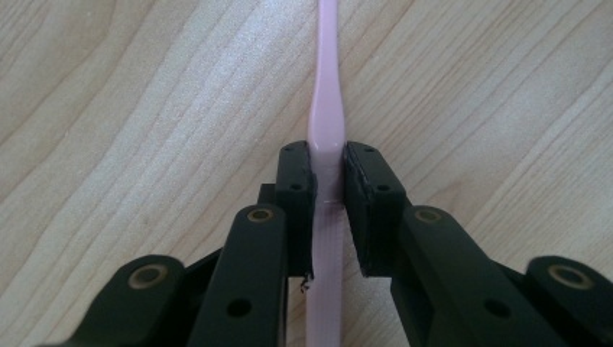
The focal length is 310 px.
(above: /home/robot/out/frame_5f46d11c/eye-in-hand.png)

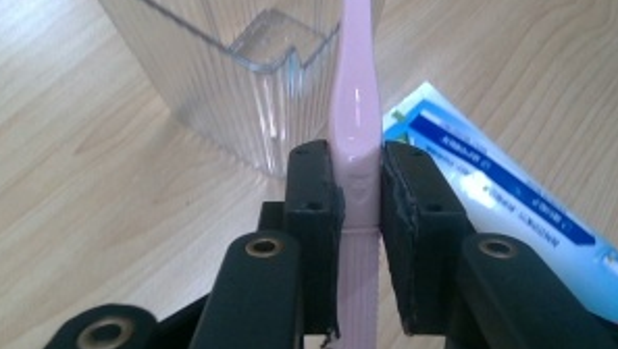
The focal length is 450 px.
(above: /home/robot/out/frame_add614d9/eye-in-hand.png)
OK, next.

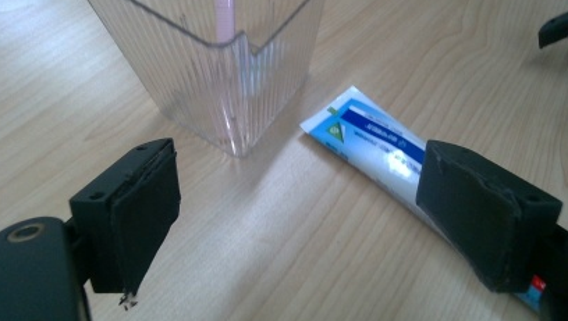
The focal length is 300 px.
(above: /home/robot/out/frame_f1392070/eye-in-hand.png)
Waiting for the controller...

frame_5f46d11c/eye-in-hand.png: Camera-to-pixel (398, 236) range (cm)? 7.9
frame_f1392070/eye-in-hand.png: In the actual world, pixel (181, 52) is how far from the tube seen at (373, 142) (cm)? 13.0
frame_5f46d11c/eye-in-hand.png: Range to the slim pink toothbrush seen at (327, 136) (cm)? 9.5
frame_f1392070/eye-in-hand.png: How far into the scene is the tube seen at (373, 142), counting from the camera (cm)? 20.0
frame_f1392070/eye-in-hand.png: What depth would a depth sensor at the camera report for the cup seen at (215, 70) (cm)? 13.0
